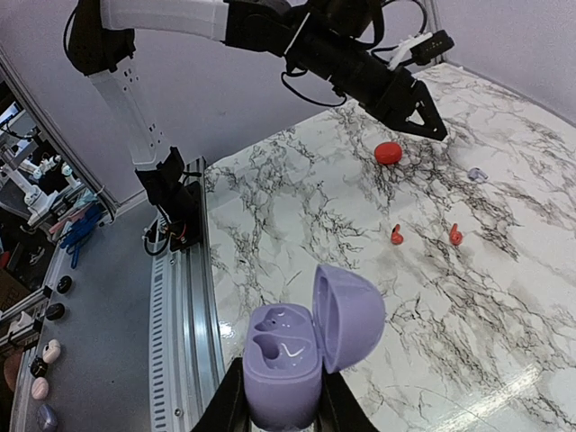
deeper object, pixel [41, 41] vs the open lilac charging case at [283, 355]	Pixel [41, 41].
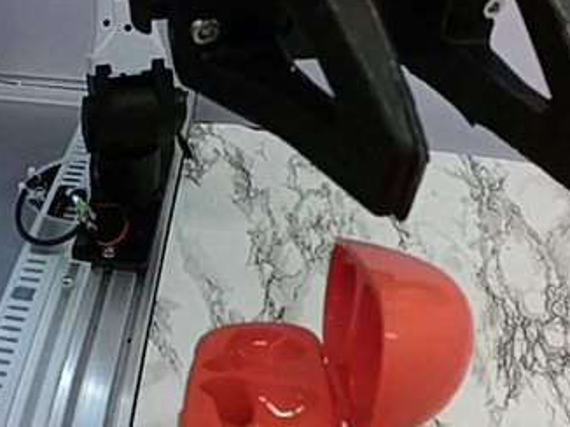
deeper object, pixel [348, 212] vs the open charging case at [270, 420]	Pixel [348, 212].
